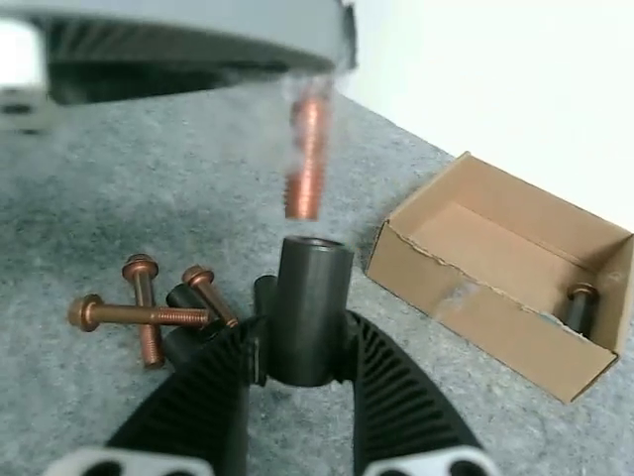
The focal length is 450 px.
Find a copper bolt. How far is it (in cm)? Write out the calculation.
Position in the image: (196, 277)
Edges: (188, 267), (232, 311)
Apparent size = √((232 − 188)² + (311 − 267)²) = 62 px
Actual size ≈ 3.9 cm
Distance = focal length × actual size ÷ apparent size = 450 × 3.9 ÷ 62 = 28.3 cm
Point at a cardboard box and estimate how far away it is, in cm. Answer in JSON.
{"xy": [482, 250], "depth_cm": 36.5}
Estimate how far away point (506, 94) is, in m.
0.437
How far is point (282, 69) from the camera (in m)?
0.102
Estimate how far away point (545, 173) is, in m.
0.440
